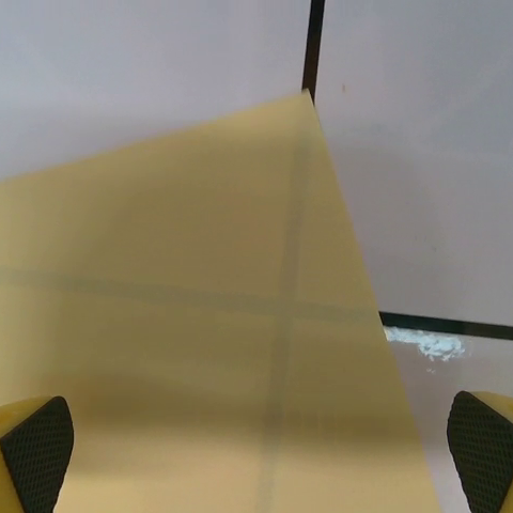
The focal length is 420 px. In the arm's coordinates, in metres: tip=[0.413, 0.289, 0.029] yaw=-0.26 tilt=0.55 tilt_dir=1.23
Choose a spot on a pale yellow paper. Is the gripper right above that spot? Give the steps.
Pale yellow paper: at (171, 282)
Spot straight below the gripper: (256, 397)
Error right in the image ≈ -0.022 m
Error up in the image ≈ 0.030 m
Image right, in the arm's axes = (cos(yaw), sin(yaw)) = (cos(-0.26), sin(-0.26)) = (0.966, -0.257)
Image up, in the arm's axes = (-sin(yaw), cos(yaw)) = (0.257, 0.966)
Move = error right × image right + error up × image up = -0.022 × (0.966, -0.257) + 0.030 × (0.257, 0.966) = (-0.014, 0.035) m
Target = tip + move = (0.413, 0.289) + (-0.014, 0.035) = (0.399, 0.324) m
Length of the move = √((-0.014)² + 0.035²) = 0.038 m
Lined up (within 0.02 m)? 0.038 ≥ 0.02, so no
